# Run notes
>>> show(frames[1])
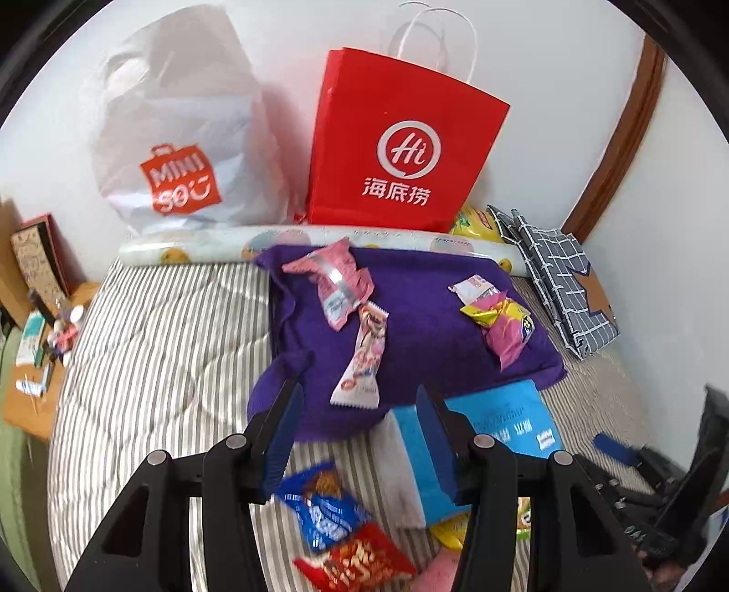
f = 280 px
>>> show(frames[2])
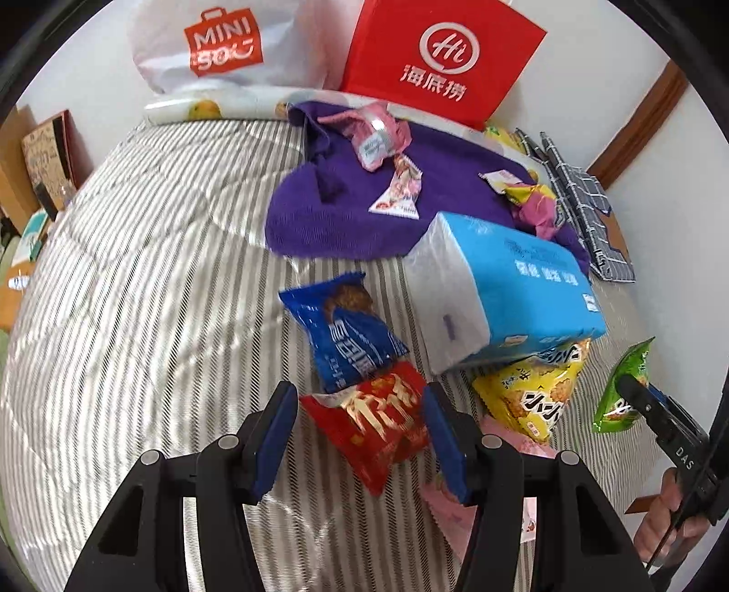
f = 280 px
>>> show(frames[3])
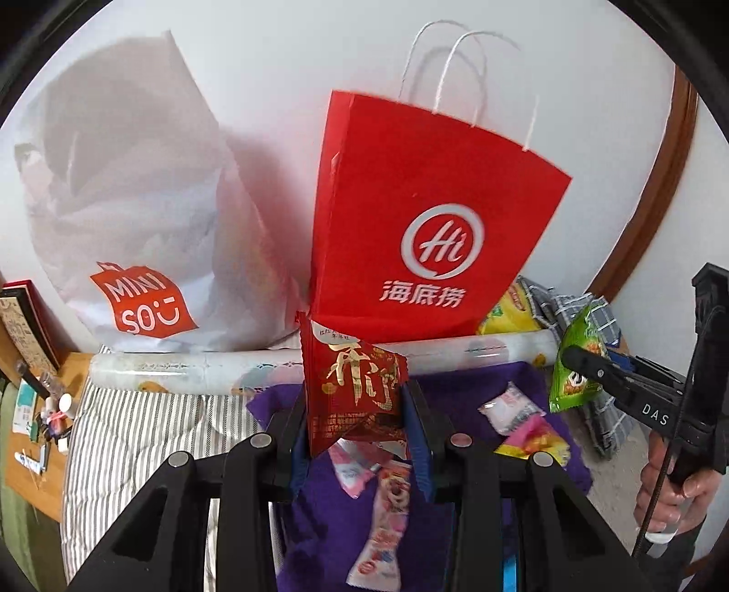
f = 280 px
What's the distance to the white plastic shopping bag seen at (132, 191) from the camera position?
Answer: 4.6 inches.
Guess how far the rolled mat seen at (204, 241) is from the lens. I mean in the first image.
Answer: 11.3 inches.
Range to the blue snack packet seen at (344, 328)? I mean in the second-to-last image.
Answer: 5.8 inches.
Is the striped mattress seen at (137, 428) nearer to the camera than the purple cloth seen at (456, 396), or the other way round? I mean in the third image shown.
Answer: The striped mattress.
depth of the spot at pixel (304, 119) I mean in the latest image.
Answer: 9.1 inches.
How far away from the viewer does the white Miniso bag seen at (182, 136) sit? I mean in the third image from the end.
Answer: 7.7 inches.
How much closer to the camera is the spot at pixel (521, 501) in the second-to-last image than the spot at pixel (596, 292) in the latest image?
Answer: 18.6 inches.
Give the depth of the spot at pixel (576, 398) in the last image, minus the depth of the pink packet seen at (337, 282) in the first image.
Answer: -4.3 inches.
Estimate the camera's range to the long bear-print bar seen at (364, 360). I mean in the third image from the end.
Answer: 9.8 inches.
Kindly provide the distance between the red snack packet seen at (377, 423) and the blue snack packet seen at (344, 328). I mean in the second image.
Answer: 2.1 inches.
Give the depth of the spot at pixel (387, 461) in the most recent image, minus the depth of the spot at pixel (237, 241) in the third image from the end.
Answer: -3.0 inches.
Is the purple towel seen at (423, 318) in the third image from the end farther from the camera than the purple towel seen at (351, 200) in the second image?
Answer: Yes.
